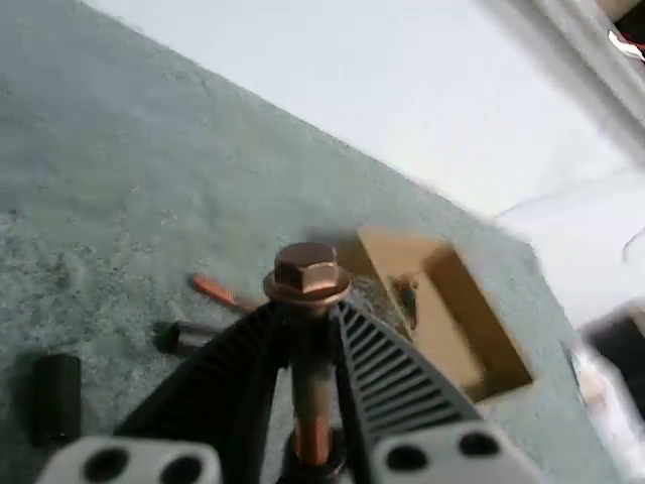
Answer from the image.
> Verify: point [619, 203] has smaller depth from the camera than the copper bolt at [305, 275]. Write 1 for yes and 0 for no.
0
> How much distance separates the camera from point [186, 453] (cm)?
7.6 centimeters, roughly.
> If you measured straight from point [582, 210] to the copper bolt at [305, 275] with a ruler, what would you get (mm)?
806 millimeters or so.
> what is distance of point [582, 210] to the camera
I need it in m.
Close to 0.773 meters.
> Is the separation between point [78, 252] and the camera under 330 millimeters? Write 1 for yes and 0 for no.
1
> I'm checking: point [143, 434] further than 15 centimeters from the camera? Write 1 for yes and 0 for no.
0
